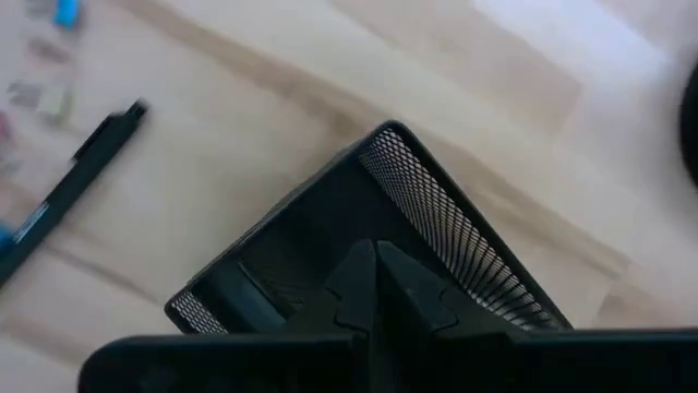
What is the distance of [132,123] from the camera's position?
164 millimetres

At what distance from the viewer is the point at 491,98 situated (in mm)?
192

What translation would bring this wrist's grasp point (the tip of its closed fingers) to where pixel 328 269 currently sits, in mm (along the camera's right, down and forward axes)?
(-19, 18, 65)

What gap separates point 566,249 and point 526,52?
11.3cm

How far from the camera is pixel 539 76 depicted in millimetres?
196

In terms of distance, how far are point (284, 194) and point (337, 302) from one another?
117 millimetres

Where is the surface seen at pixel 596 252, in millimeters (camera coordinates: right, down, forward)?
(147, 34, 207)

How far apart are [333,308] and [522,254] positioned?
0.557 feet

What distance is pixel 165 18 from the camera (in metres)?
0.17

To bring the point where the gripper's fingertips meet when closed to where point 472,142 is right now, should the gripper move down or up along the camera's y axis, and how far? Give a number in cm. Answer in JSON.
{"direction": "up", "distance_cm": 4.7}

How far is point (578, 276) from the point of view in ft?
0.68

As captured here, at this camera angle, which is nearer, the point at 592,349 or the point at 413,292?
the point at 592,349

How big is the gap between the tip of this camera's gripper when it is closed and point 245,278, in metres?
0.09

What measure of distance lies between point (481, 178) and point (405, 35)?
0.09 m

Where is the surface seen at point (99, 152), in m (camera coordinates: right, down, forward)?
(-0.112, -0.019, 0.161)

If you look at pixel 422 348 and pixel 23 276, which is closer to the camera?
pixel 422 348

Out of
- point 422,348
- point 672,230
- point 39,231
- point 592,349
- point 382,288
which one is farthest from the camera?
point 672,230

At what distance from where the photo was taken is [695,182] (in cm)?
21.3

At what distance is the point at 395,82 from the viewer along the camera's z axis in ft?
0.60

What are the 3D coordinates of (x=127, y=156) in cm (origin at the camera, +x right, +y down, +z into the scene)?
(-10.3, -1.8, 16.6)

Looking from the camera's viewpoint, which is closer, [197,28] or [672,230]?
[197,28]

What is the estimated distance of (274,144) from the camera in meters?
0.18

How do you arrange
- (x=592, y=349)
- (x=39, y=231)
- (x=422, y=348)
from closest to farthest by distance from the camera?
(x=592, y=349) < (x=422, y=348) < (x=39, y=231)

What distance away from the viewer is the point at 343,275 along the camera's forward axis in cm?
8.0

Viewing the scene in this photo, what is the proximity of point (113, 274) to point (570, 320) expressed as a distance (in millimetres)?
248

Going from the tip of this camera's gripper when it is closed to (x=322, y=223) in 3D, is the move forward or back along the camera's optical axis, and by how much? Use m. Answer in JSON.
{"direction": "forward", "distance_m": 0.063}

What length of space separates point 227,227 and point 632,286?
23.7cm
